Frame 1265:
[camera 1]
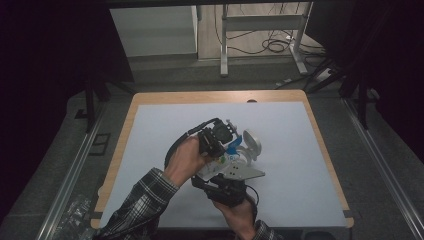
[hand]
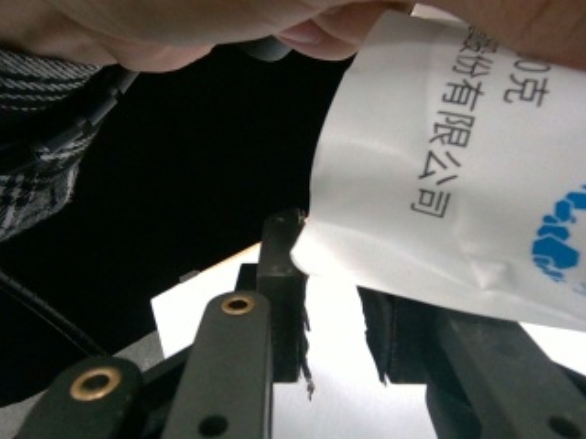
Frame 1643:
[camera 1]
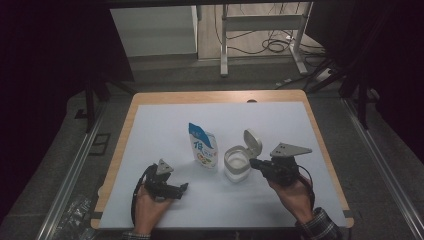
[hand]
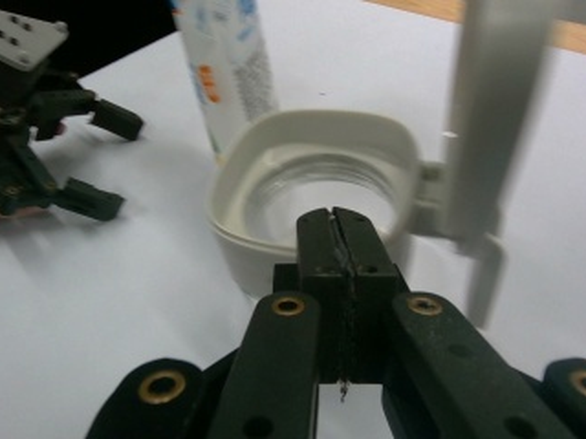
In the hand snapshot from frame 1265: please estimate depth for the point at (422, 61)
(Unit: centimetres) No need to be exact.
6 cm

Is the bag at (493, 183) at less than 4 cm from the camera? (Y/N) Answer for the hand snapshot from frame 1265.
N

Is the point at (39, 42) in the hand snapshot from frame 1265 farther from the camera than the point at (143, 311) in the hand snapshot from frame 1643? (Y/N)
N

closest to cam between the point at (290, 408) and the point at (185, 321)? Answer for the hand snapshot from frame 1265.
the point at (290, 408)

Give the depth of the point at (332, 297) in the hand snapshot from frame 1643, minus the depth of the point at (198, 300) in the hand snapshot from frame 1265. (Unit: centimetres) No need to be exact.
-28 cm

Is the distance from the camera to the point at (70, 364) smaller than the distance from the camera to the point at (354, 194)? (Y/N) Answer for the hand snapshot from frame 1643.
Y

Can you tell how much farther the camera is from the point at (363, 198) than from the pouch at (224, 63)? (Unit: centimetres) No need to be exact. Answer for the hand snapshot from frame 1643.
10 cm

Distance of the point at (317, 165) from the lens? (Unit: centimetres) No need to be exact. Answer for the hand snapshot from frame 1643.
18 cm

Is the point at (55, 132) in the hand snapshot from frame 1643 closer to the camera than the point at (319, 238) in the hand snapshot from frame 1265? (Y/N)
N

